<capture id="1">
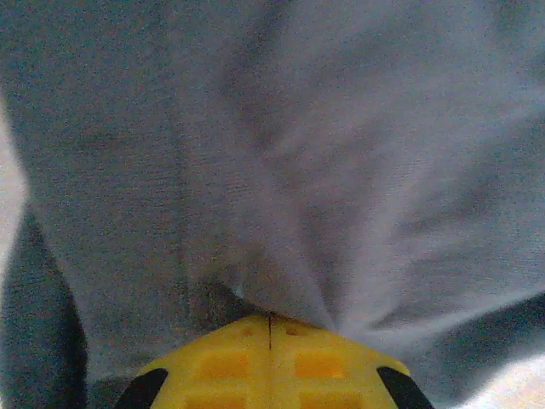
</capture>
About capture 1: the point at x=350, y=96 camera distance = 8.0 centimetres
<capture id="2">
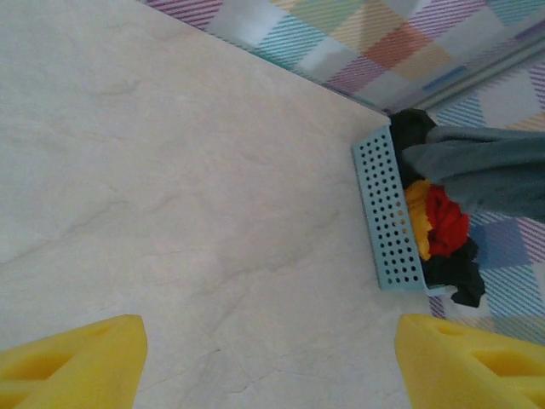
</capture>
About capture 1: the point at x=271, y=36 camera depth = 6.7 centimetres
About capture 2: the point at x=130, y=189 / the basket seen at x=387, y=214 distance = 40.1 centimetres
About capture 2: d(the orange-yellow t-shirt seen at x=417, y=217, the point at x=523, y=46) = 39.4 centimetres
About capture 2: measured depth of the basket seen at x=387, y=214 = 55.4 centimetres
